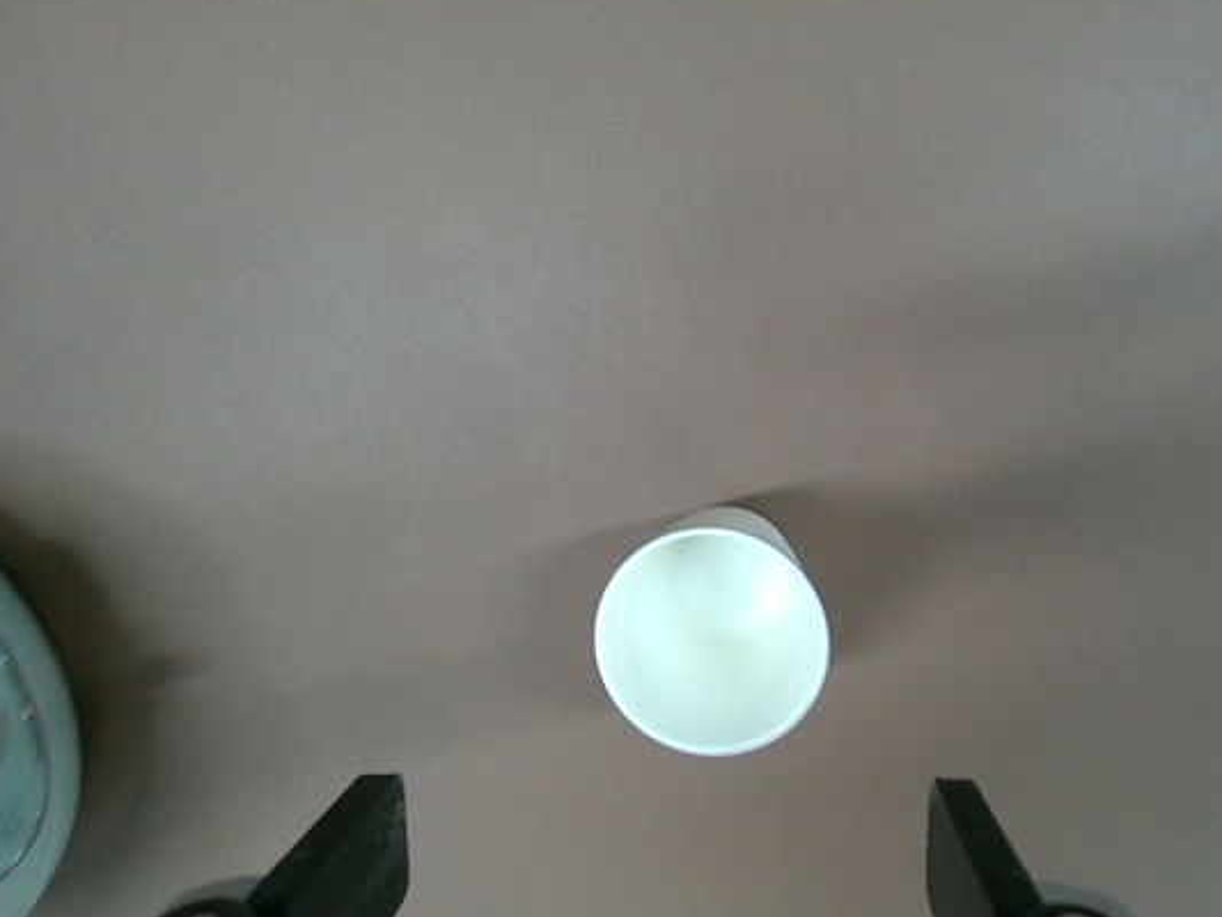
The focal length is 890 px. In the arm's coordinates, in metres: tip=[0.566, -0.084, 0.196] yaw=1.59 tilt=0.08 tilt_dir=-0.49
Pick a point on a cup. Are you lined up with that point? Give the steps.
Cup: at (711, 643)
Spot straight below the gripper: (716, 569)
Error right in the image: about -0.002 m
Error up in the image: about -0.028 m
Image right, in the arm's axes = (cos(yaw), sin(yaw)) = (cos(1.59), sin(1.59)) = (-0.019, 1.000)
Image up, in the arm's axes = (-sin(yaw), cos(yaw)) = (-1.000, -0.019)
Move = error right * image right + error up * image up = -0.002 * (-0.019, 1.000) + (-0.028) * (-1.000, -0.019) = (0.028, -0.001) m
Goal = tip + move = (0.566, -0.084) + (0.028, -0.001) = (0.594, -0.085) m
Distance to move = sqrt(0.028^2 + (-0.001)^2) = 0.028 m
Lined up (within 0.02 m)? 0.028 >= 0.02, so no
